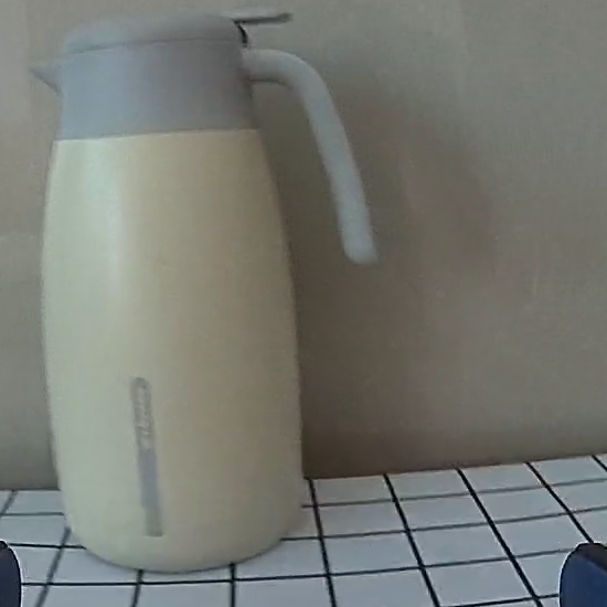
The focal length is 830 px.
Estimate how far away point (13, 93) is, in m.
0.48
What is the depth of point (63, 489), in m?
0.42
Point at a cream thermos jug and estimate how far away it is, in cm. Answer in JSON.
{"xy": [173, 305], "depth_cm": 37.5}
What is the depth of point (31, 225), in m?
0.50
